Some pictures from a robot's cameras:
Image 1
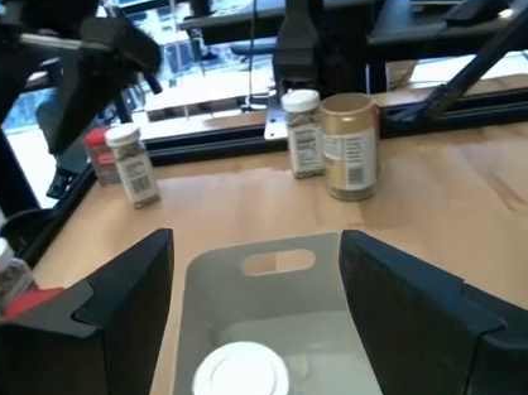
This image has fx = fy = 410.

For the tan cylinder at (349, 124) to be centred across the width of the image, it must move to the left.
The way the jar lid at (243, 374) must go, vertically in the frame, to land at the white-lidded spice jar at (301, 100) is up.
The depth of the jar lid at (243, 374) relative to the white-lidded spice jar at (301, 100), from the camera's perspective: closer.
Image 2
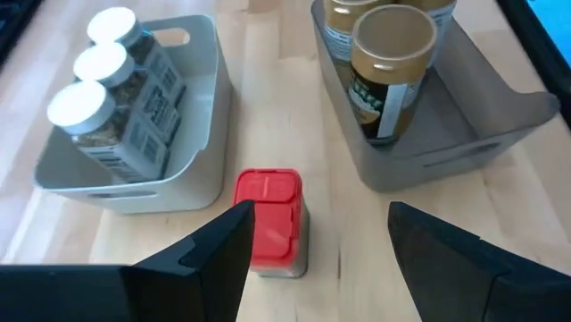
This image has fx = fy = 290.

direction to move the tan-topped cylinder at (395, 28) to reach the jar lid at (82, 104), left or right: left
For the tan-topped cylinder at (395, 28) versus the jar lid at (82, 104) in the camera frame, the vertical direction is up.
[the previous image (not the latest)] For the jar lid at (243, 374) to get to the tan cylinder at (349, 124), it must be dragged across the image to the right.
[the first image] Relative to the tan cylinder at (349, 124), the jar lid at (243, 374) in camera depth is closer.
